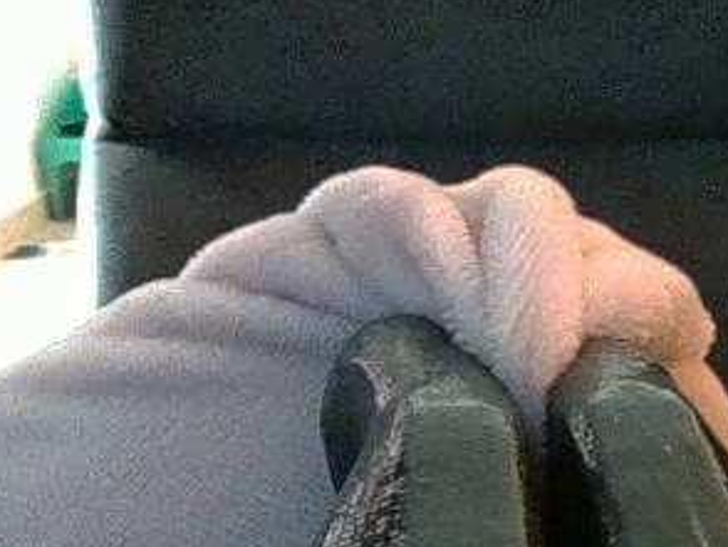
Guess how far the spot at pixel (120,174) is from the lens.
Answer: 29.1 in
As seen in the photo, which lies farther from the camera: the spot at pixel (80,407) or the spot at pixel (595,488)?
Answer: the spot at pixel (80,407)
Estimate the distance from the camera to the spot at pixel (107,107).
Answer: 28.9 in
